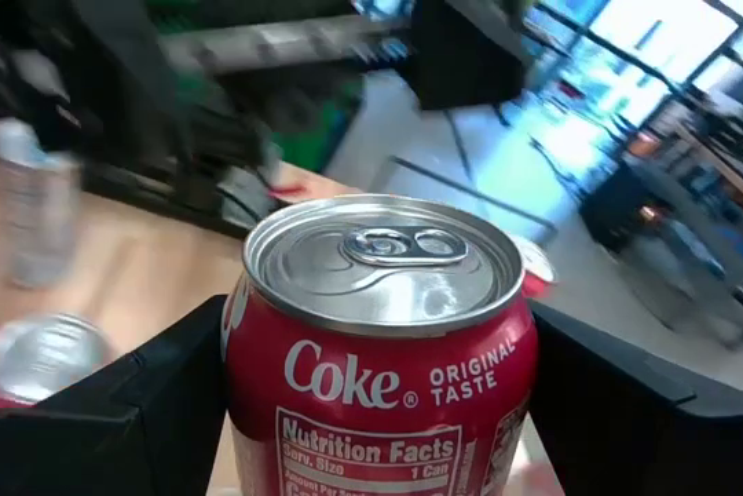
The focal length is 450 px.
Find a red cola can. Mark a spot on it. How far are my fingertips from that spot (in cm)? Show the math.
Where the fingertips would meet: pixel (385, 319), depth ≈ 10.9 cm
Red cola can: pixel (380, 339), depth ≈ 7.0 cm
Forward = object depth - fingertip depth = 7.0 - 10.9 = -3.9 cm
Right of the fingertips ≈ -0.5 cm
Down from the fingertips ≈ -0.4 cm
Distance = sqrt(forward^2 + right^2 + down^2) = sqrt((-3.9)^2 + (-0.5)^2 + (-0.4)^2) = 4.0 cm
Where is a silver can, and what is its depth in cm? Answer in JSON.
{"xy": [40, 181], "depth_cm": 30.7}
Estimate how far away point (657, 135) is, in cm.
349.1
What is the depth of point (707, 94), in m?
3.300
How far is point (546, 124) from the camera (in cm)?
420.5
